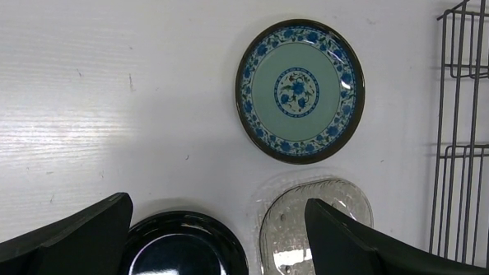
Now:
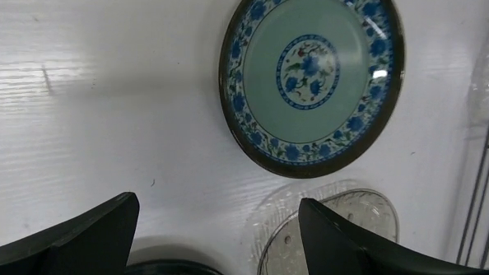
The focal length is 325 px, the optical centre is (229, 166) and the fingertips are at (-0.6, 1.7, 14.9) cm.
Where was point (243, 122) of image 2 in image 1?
[250, 120]
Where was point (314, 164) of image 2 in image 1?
[301, 156]
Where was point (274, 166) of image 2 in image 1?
[272, 154]
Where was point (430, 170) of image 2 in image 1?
[398, 176]
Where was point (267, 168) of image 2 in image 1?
[267, 153]
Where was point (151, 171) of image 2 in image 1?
[186, 150]
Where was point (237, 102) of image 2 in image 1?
[247, 106]
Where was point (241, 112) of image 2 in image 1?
[250, 113]
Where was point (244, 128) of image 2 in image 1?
[251, 124]
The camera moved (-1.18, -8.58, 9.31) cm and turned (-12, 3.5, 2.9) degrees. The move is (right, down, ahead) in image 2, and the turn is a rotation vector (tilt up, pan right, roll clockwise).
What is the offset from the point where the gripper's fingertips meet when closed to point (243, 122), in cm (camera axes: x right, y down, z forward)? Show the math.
In image 1: (250, 120)
Lens distortion: small
Without the rotation = (250, 120) rotated by (12, -3.5, -2.9) degrees = (226, 47)
Disparity in y = 47 - 122 = -75 px
Pixels from centre = 47 - 166 = -119 px
Depth = (focal length * move down - pixels from centre * move ahead) / disparity = (325 * (-8.58) - (-119) * 9.31) / (-75) = (-2788.5 - (-1107.89)) / (-75) = -1680.61 / (-75) = 22.4 cm
Right of the camera = (x - centre x) * depth / focal length = (243 - 229) * 22.4 / 325 = 1.0 cm
Down from the camera = (y - centre y) * depth / focal length = (122 - 166) * 22.4 / 325 = -3.0 cm
Offset = (right, down, depth) - fingertips = (1.0, -3.0, 22.4) - (-0.6, 1.7, 14.9) = (1.6, -4.7, 7.5) cm
If I closed now, would that point be between the fingertips? no
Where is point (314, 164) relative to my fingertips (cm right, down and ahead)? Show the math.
In image 1: (301, 156)
Lens distortion: small
Without the rotation = (301, 156) rotated by (12, -3.5, -2.9) degrees = (280, 84)
Disparity in y = 84 - 164 = -80 px
Pixels from centre = 84 - 166 = -82 px
Depth = (focal length * move down - pixels from centre * move ahead) / disparity = (325 * (-8.58) - (-82) * 9.31) / (-80) = (-2788.5 - (-763.42)) / (-80) = -2025.08 / (-80) = 25.3 cm
Right of the camera = (x - centre x) * depth / focal length = (314 - 229) * 25.3 / 325 = 6.6 cm
Down from the camera = (y - centre y) * depth / focal length = (164 - 166) * 25.3 / 325 = -0.2 cm
Offset = (right, down, depth) - fingertips = (6.6, -0.2, 25.3) - (-0.6, 1.7, 14.9) = (7.2, -1.9, 10.4) cm
If I closed now, would that point be between the fingertips? no
